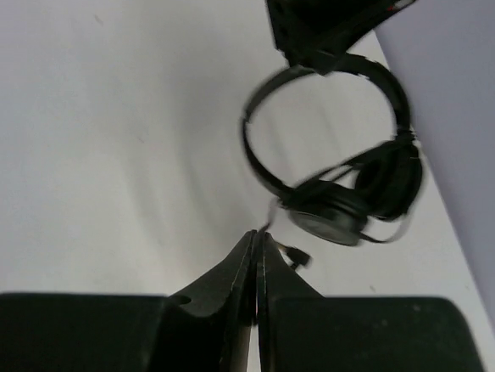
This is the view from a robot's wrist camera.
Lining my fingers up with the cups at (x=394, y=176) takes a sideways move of 10.1 cm right.
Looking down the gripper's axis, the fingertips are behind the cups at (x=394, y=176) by 9.7 cm.
